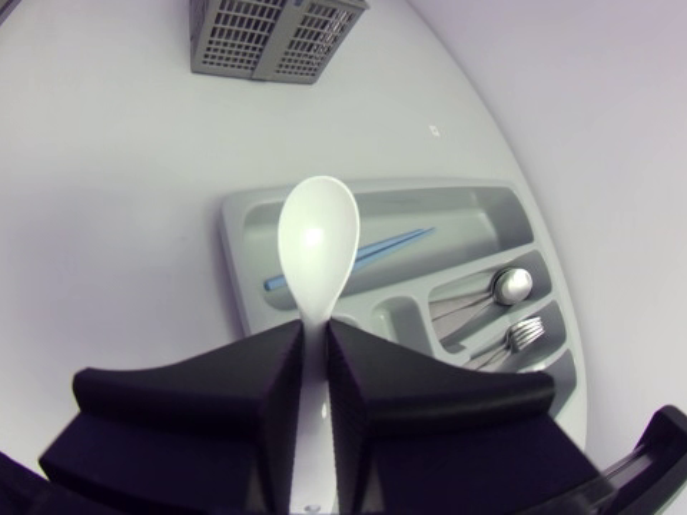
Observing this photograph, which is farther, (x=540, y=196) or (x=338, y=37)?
(x=540, y=196)

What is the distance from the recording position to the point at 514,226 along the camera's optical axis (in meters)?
0.377

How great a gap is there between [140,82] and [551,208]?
674mm

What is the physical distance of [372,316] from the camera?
0.242m

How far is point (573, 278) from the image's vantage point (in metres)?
0.511

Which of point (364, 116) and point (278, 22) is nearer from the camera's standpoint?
point (278, 22)

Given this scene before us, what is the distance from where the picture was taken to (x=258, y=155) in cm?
26.3

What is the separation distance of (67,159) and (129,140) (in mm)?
54

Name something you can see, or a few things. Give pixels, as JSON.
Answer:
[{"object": "white spoon", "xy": [315, 236]}]

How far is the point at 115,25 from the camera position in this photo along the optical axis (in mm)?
227

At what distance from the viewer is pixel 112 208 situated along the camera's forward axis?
0.184m

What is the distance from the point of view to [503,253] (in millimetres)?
300

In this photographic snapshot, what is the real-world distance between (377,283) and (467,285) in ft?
0.399

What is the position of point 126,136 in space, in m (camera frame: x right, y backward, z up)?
(-0.172, -0.204, 0.095)

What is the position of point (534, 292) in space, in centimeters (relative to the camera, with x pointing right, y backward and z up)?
(23.8, -35.4, -4.6)

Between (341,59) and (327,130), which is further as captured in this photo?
(341,59)

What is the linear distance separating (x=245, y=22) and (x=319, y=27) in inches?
2.81

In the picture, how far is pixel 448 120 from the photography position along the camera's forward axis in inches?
18.72
